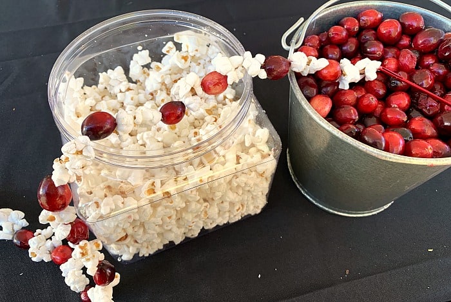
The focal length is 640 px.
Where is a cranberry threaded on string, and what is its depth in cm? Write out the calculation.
Location: (98, 125)
Edge pixels: (81, 131), (115, 120)
Apparent size = √((115 - 81)² + (131 - 120)²) = 36 px
Physical size ≈ 1.9 cm
Depth = focal length · physical size / apparent size = 640 · 1.9 / 36 = 33.8 cm
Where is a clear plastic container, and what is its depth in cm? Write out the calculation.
Location: (172, 173)
Edge pixels: (114, 18), (199, 235)
Apparent size = √((199 - 114)² + (235 - 18)²) = 233 px
Physical size ≈ 14.3 cm
Depth = focal length · physical size / apparent size = 640 · 14.3 / 233 = 39.3 cm
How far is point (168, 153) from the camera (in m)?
0.359
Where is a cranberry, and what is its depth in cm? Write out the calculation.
Location: (53, 195)
Edge pixels: (39, 185), (67, 205)
Apparent size = √((67 - 39)² + (205 - 185)²) = 34 px
Physical size ≈ 1.9 cm
Depth = focal length · physical size / apparent size = 640 · 1.9 / 34 = 35.8 cm
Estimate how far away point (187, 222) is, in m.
0.401
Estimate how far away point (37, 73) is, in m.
0.500
